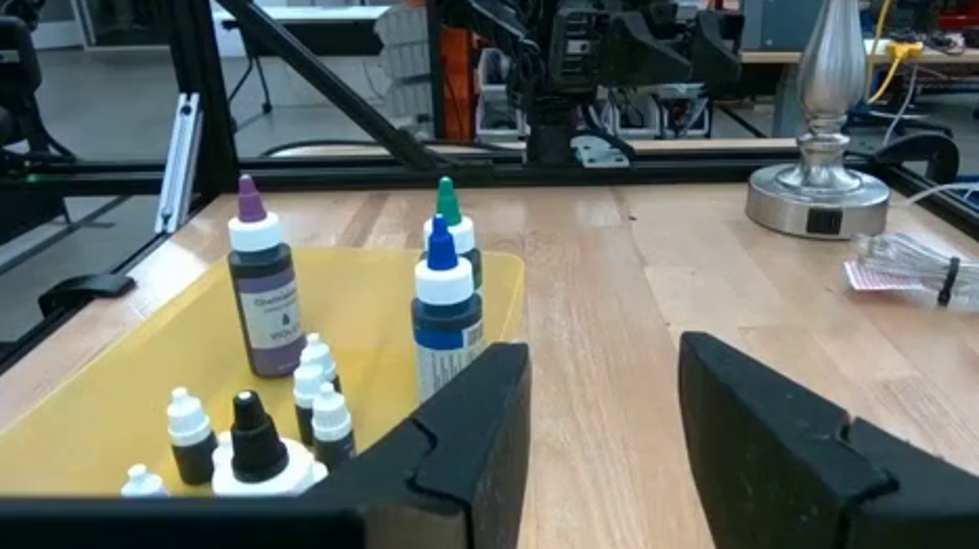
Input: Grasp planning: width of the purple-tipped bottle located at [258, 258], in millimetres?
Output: 31 mm wide.
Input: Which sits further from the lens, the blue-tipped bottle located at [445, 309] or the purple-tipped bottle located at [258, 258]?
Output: The purple-tipped bottle sits farther back.
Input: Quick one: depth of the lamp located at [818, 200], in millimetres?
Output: I'd say 591 mm.
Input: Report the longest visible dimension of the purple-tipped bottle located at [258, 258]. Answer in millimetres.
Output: It measures roughly 116 mm.
